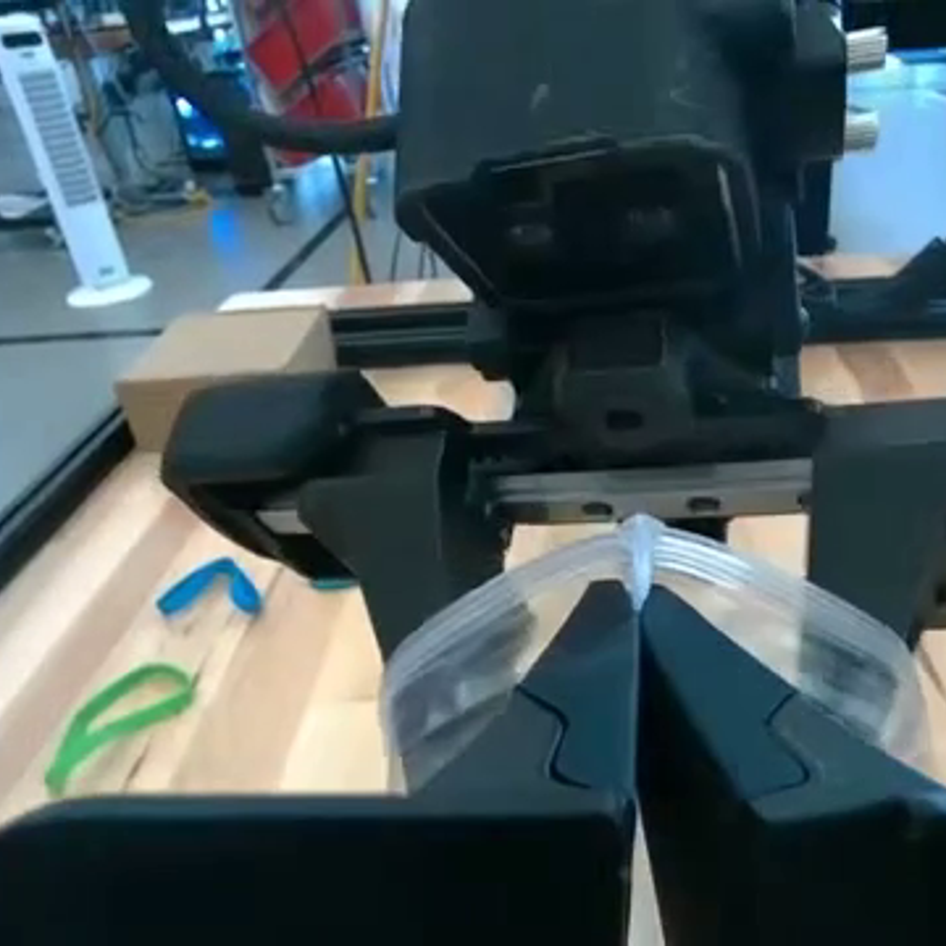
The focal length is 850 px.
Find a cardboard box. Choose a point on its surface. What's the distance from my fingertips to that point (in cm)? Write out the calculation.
Where the fingertips would meet: pixel (635, 630), depth ≈ 11.0 cm
Cardboard box: pixel (219, 345), depth ≈ 54.3 cm
Forward = object depth - fingertip depth = 54.3 - 11.0 = 43.3 cm
Right of the fingertips ≈ -22.5 cm
Down from the fingertips ≈ -10.6 cm
Total distance = √(forward² + right² + down²) = √(43.3² + (-22.5)² + (-10.6)²) = 49.9 cm
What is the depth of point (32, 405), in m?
2.431
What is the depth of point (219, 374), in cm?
50.6
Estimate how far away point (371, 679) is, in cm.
35.1
